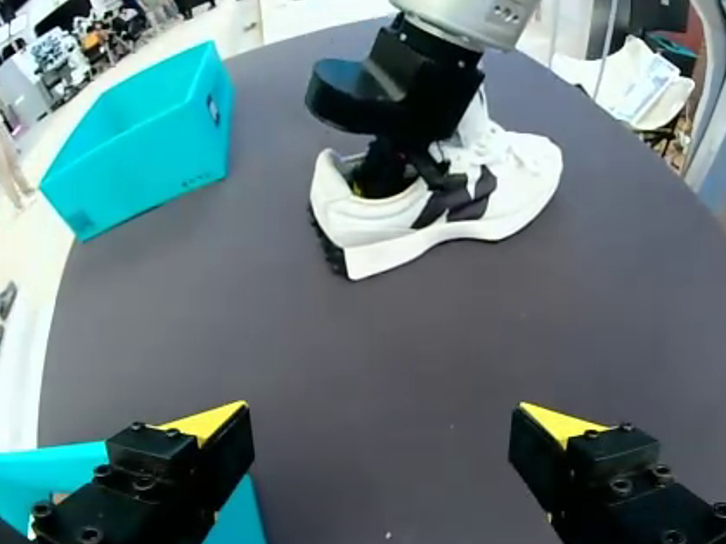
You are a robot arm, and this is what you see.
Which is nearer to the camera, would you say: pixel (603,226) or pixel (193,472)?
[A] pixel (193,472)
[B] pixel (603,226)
A
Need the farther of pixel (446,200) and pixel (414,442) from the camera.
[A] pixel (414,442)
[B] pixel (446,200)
B
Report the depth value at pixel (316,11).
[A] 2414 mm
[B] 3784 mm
B
